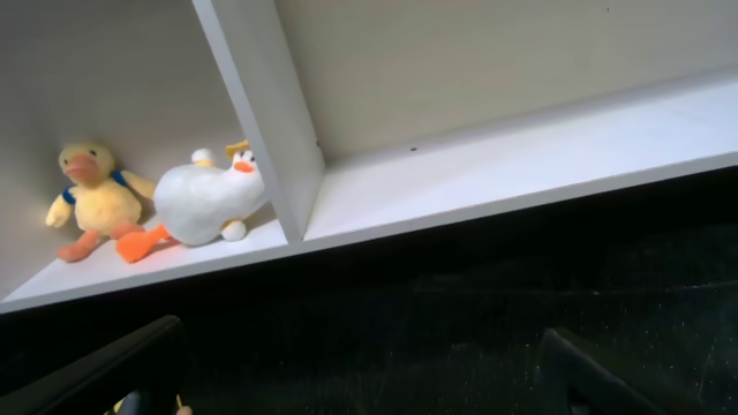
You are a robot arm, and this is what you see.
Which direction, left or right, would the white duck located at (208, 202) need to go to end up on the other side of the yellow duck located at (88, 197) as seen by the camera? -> left
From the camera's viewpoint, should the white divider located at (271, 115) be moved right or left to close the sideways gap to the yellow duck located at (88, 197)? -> left
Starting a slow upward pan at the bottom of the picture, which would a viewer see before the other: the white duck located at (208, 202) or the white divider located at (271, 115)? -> the white duck
